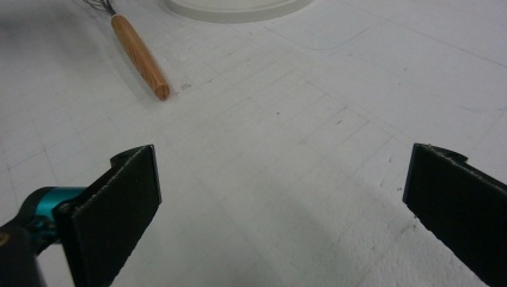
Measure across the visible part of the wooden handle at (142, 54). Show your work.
True span ≈ 1.8 cm
Edges: (132, 62), (149, 50)
Apparent span = √((149 - 132)² + (62 - 50)²) = 21 px
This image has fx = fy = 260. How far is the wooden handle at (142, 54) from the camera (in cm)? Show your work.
Depth = focal length · true span / apparent span = 260 · 1.8 / 21 = 22.3 cm
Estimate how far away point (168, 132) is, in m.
0.189
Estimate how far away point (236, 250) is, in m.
0.135
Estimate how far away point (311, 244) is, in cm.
13.4
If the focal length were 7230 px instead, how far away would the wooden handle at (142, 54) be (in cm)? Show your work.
Depth = focal length · true span / apparent span = 7230 · 1.8 / 21 = 619.7 cm
